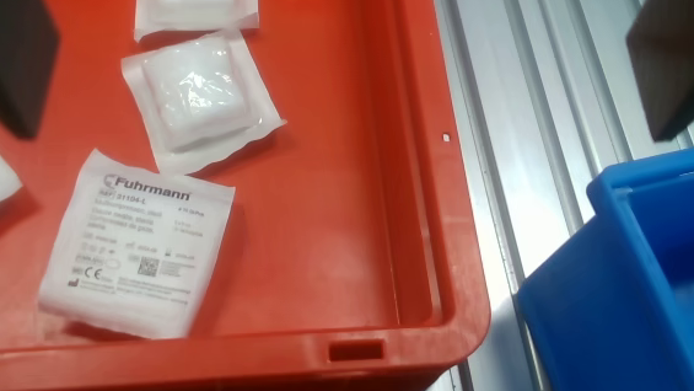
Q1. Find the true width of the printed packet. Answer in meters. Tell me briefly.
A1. roughly 0.072 m

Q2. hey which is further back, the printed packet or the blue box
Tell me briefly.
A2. The printed packet is further away.

